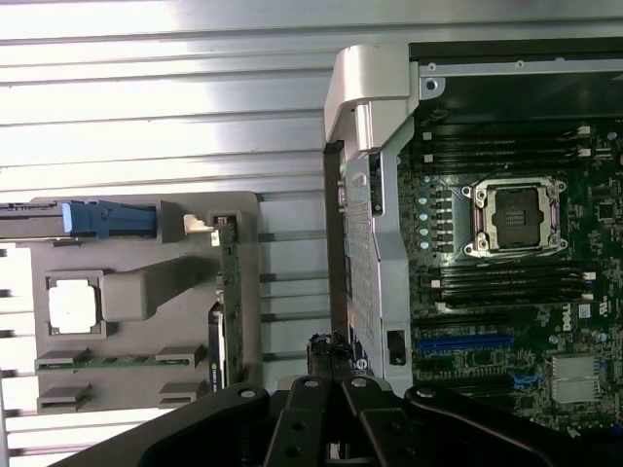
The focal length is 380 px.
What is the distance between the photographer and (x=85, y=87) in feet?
1.209

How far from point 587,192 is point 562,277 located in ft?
0.284

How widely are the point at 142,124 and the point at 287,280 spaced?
0.683ft

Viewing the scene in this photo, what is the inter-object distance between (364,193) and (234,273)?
151 mm

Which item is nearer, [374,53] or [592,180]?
[374,53]

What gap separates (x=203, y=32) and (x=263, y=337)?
30.4cm

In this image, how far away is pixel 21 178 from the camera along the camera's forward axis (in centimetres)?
37.1

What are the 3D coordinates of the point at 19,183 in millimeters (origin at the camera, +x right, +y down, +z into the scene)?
(-285, -53, 371)

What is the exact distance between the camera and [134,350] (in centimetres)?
37.0

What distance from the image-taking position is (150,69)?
0.369 meters

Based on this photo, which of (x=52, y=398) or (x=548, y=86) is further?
(x=52, y=398)

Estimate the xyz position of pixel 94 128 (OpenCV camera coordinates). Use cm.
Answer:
(-21.0, -10.6, 37.0)

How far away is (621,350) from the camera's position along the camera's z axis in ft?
1.226

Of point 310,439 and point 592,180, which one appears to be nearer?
point 310,439

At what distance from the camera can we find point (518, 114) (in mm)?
339

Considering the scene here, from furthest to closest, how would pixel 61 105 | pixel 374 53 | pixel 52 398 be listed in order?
pixel 61 105, pixel 52 398, pixel 374 53

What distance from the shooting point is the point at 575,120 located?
357mm

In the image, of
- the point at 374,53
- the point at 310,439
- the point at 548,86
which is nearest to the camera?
the point at 310,439

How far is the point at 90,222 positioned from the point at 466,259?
313 millimetres

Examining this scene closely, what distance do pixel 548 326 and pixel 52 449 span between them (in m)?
0.507

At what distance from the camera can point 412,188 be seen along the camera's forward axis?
360 millimetres

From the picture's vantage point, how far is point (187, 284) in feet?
1.146

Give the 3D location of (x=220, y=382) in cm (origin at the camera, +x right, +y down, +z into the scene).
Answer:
(-7.1, 11.4, 30.1)
